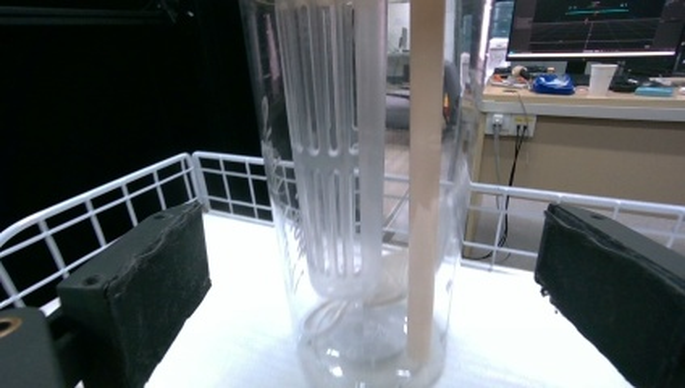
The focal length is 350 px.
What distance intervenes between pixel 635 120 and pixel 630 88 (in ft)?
0.580

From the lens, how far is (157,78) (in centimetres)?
122.6

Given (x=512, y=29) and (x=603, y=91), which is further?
(x=512, y=29)

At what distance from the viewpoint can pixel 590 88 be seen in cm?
124.5

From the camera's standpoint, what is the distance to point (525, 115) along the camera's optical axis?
1230 mm

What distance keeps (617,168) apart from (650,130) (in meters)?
0.146

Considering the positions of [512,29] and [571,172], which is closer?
[571,172]

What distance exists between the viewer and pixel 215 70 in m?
1.222

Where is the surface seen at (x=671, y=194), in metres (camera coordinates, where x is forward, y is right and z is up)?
(1.149, 1.085, -0.004)

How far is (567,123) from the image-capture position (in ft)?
3.907

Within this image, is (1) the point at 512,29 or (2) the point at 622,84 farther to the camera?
(1) the point at 512,29

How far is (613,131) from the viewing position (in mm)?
1149

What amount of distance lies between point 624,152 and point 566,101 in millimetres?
255

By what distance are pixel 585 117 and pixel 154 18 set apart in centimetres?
147.7

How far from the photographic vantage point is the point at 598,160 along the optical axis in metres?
1.197

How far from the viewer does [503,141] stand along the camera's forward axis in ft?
4.251

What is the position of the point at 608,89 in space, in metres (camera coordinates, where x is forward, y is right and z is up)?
(1.249, 0.955, 0.373)
